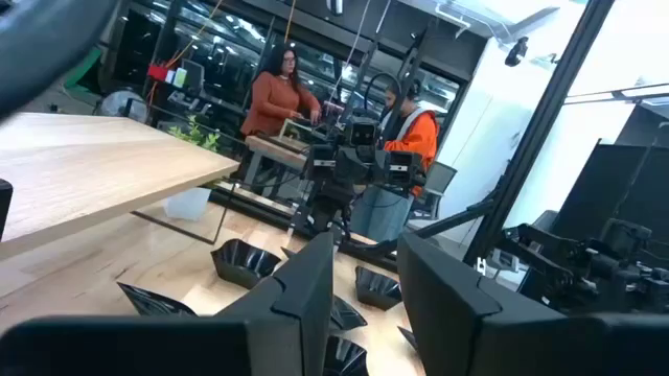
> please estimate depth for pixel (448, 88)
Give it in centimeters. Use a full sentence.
Pixel (448, 88) lies at roughly 425.5 centimeters from the camera.
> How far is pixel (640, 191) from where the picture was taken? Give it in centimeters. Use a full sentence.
The camera sees pixel (640, 191) at a depth of 223.4 centimeters.
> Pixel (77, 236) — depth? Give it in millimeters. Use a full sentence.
Pixel (77, 236) is at a depth of 442 millimeters.
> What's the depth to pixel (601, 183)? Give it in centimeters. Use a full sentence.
The depth of pixel (601, 183) is 256.9 centimeters.
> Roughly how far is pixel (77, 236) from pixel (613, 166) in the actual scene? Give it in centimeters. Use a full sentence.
The vector from pixel (77, 236) to pixel (613, 166) has a length of 322.9 centimeters.
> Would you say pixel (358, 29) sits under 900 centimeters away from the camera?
Yes.
